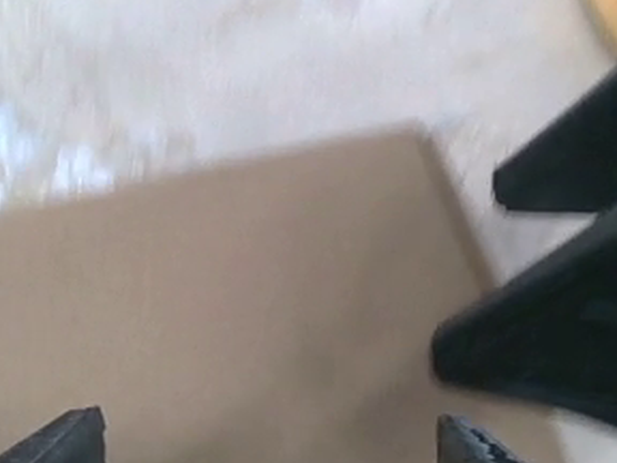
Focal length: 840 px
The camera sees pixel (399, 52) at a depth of 33.0 cm.
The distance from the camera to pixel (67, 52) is 27.2 cm.
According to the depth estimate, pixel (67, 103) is 26.6 cm from the camera.
